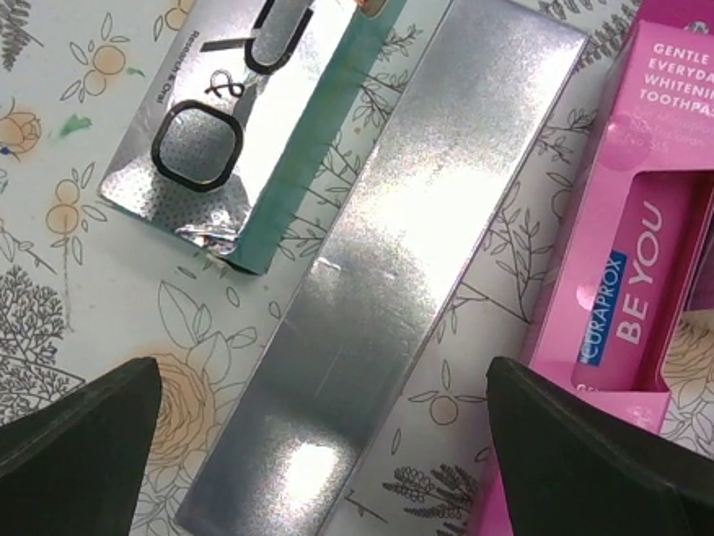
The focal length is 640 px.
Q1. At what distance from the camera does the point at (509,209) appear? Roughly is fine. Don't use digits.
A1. Two hundred eleven millimetres

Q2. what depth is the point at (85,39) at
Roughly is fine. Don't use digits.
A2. Two hundred thirty-five millimetres

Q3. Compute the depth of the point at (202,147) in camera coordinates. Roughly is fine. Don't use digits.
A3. One hundred eighty millimetres

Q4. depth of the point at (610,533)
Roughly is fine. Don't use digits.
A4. Eighty-five millimetres

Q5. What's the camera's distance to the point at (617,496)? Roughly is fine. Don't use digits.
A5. Eighty-three millimetres

